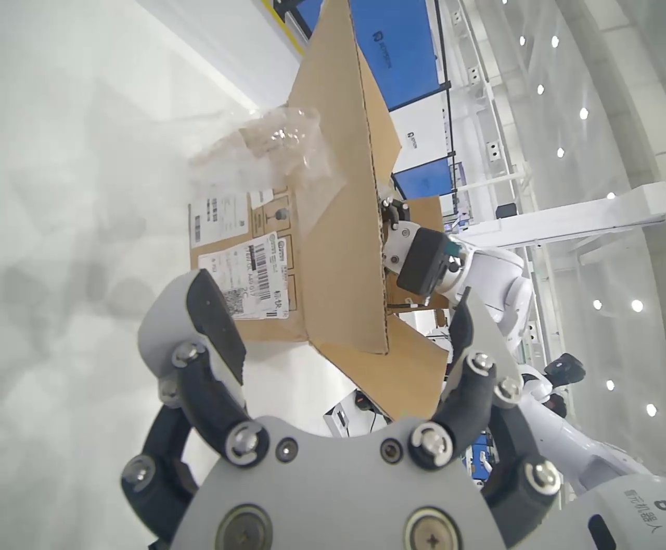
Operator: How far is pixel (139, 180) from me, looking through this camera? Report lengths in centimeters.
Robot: That's 25.7 centimeters.
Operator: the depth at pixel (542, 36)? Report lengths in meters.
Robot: 6.310 meters or so.
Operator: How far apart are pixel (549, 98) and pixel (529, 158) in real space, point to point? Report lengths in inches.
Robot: It's about 76.7 inches.
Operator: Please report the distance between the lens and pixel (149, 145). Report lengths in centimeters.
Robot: Looks like 27.0 centimeters.
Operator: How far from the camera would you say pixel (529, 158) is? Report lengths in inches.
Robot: Roughly 289.1 inches from the viewpoint.
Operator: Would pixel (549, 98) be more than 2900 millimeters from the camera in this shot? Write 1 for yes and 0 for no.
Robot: 1
